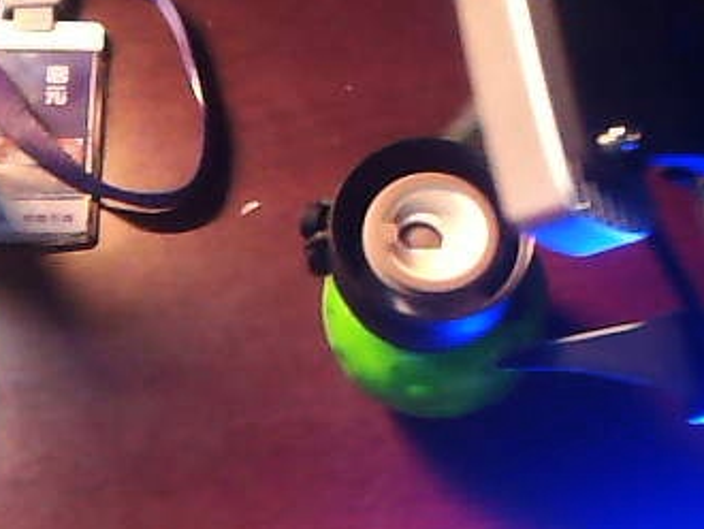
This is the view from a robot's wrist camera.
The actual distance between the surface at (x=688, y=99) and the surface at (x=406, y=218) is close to one hundred four millimetres.
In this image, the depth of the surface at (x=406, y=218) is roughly two hundred ninety-five millimetres.
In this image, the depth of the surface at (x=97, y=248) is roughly four hundred sixteen millimetres.
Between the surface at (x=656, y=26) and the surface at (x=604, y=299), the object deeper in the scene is the surface at (x=604, y=299).
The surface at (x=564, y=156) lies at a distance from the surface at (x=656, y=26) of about forty-five millimetres.
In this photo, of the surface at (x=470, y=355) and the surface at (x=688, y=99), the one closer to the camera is the surface at (x=688, y=99).
